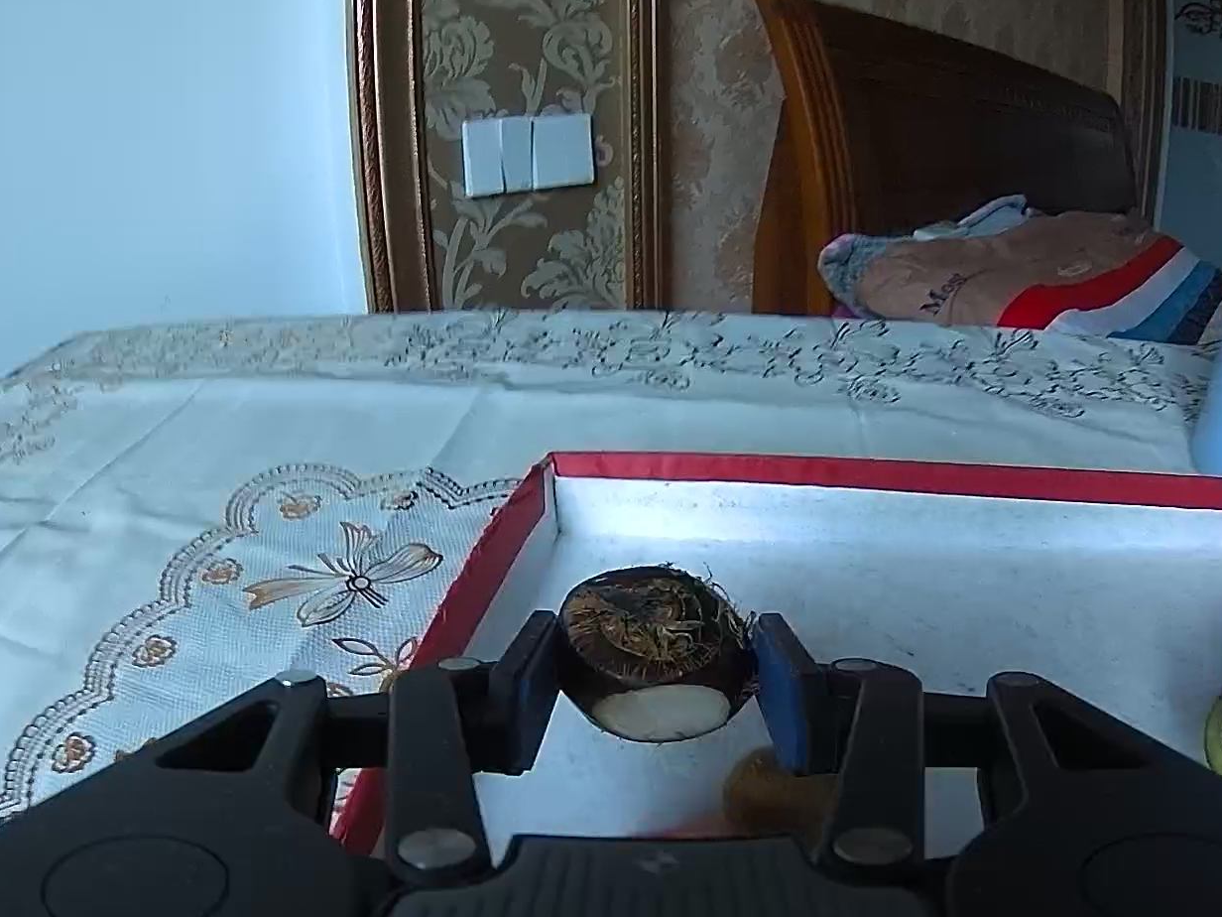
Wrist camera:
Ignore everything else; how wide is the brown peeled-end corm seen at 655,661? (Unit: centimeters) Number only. 3.4
